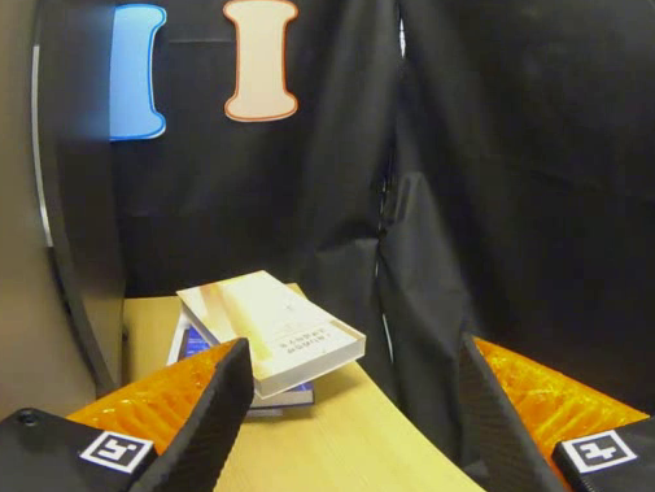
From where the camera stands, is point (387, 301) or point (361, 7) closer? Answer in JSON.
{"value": "point (361, 7)"}
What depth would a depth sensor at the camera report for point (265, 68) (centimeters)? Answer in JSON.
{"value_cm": 77.2}
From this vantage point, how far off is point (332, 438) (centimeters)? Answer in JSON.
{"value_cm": 50.4}
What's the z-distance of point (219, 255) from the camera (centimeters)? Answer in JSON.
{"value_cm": 90.0}
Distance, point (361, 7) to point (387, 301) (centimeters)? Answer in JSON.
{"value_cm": 80.0}
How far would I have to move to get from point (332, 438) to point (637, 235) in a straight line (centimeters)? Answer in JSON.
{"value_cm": 51.5}
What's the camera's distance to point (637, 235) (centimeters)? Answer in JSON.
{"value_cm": 46.0}
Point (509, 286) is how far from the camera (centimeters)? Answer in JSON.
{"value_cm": 70.8}
